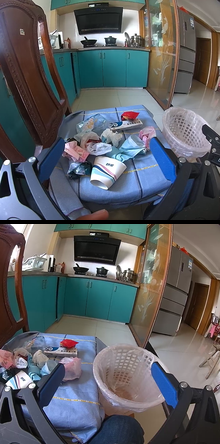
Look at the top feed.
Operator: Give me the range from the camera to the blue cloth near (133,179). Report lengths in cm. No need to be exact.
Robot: 24 cm
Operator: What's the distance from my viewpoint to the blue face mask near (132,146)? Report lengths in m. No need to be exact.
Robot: 0.29 m
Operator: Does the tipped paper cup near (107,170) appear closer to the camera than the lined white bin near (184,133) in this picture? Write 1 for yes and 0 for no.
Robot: 1
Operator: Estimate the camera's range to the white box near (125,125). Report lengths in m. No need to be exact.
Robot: 0.40 m
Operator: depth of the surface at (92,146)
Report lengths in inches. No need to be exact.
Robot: 11 in
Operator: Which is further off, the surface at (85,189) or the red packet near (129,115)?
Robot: The red packet near (129,115)
